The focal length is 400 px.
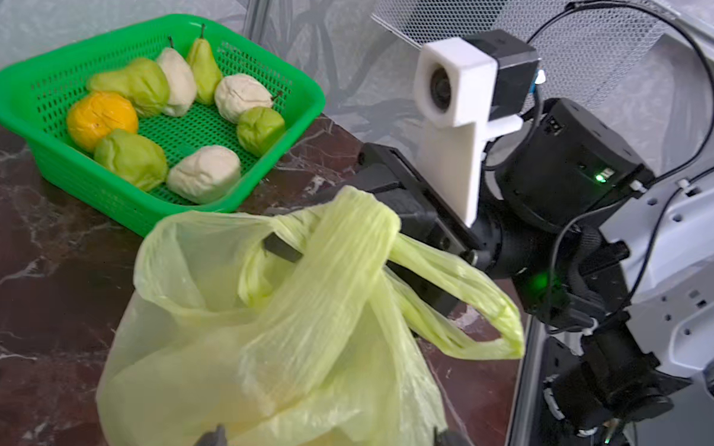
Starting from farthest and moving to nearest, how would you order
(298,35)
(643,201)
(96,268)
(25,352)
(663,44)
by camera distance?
(298,35), (663,44), (96,268), (25,352), (643,201)

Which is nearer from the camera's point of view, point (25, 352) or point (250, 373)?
point (250, 373)

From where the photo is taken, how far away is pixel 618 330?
433 millimetres

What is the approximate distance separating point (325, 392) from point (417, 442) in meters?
0.039

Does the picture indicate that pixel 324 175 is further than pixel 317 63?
No

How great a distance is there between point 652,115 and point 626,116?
3.1cm

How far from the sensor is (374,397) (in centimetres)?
15.6

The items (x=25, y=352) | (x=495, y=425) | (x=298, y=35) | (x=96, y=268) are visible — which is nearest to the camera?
(x=25, y=352)

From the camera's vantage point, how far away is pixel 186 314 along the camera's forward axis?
0.177 m

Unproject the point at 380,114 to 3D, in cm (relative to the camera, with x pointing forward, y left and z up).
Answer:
(81.1, -4.3, 20.5)

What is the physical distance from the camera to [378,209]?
0.184m

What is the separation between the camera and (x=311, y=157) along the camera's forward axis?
66.4cm

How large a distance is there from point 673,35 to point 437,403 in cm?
62.2

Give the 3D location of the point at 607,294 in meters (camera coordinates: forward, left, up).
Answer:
(0.304, -0.181, -0.049)

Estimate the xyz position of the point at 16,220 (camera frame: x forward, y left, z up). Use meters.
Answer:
(0.382, 0.347, 0.003)

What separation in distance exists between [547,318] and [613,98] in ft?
1.575

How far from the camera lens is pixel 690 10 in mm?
555

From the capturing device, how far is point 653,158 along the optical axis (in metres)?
0.643

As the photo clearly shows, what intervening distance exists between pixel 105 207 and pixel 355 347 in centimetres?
37.0

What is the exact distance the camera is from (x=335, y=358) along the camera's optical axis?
157 mm

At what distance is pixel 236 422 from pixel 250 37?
32.81 inches

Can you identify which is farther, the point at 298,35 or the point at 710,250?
the point at 298,35

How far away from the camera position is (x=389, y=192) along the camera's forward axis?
0.713 ft
